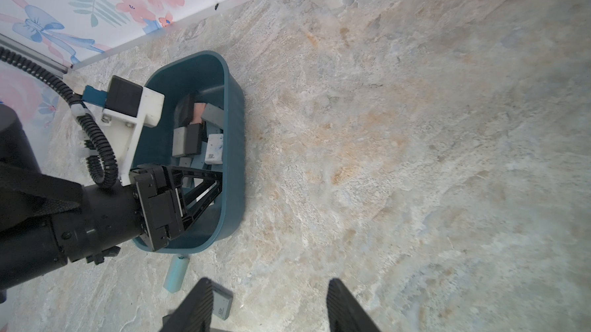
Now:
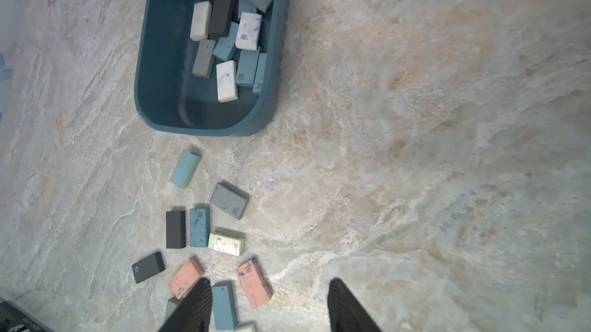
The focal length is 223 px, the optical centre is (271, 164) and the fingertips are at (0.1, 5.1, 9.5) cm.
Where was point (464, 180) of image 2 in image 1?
[411, 261]
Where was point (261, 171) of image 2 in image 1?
[240, 268]
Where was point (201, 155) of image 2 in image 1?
[189, 257]
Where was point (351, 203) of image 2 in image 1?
[320, 293]
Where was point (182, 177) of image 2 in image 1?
[173, 281]
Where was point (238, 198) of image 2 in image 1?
[222, 298]
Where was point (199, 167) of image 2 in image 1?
[188, 269]
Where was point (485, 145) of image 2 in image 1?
[421, 226]
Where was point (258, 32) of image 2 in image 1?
[222, 149]
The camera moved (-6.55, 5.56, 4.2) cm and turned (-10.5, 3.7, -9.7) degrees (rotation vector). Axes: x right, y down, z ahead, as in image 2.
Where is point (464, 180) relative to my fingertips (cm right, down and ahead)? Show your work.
In image 1: (411, 261)
Lens distortion: small
Corrected for the turn = (411, 261) rotated by (10.5, -3.7, 9.7) degrees = (370, 232)
Shift in x = 370 − 464 = -94 px
Pixels from centre = 370 − 271 = 99 px
Depth = (focal length × move right − pixels from centre × move ahead) / shift = (223 × (-6.55) − 99 × 4.2) / (-94) = (-1460.65 − 415.8) / (-94) = -1876.45 / (-94) = 20.0 cm
Right of the camera = (x − centre x) × depth / focal length = (464 − 271) × 20.0 / 223 = 17.3 cm
Down from the camera = (y − centre y) × depth / focal length = (180 − 164) × 20.0 / 223 = 1.4 cm
From the fingertips = (right, down, depth) − fingertips = (17.3, 1.4, 20.0) − (0.1, 5.1, 9.5) = (17.2, -3.7, 10.5) cm
Between the fingers? no
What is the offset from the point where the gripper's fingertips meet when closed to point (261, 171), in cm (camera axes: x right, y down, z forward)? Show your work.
In image 1: (240, 268)
Lens distortion: small
Corrected for the turn = (240, 268) rotated by (10.5, -3.7, 9.7) degrees = (215, 215)
Shift in x = 215 − 261 = -46 px
Pixels from centre = 215 − 271 = -56 px
Depth = (focal length × move right − pixels from centre × move ahead) / shift = (223 × (-6.55) − (-56) × 4.2) / (-46) = (-1460.65 − (-235.2)) / (-46) = -1225.45 / (-46) = 26.6 cm
Right of the camera = (x − centre x) × depth / focal length = (261 − 271) × 26.6 / 223 = -1.2 cm
Down from the camera = (y − centre y) × depth / focal length = (171 − 164) × 26.6 / 223 = 0.8 cm
From the fingertips = (right, down, depth) − fingertips = (-1.2, 0.8, 26.6) − (0.1, 5.1, 9.5) = (-1.3, -4.3, 17.1) cm
Between the fingers? no
